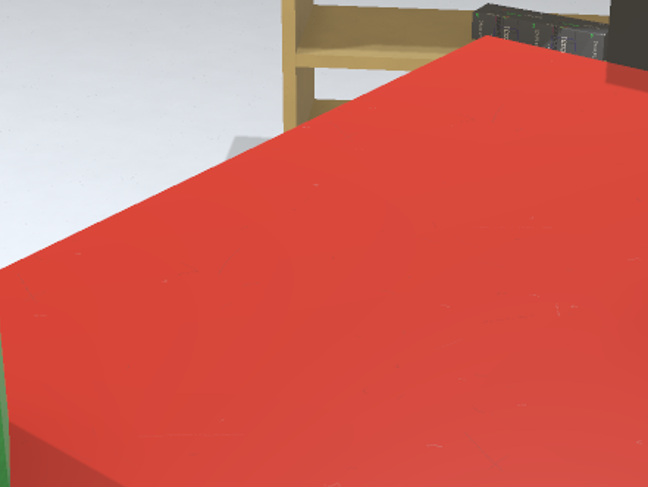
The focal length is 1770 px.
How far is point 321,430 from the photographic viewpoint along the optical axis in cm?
49.3

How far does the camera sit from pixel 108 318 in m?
0.56

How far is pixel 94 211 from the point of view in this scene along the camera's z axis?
8.653ft

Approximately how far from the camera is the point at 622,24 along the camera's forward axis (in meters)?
0.93

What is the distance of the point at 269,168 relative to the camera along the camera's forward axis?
665mm
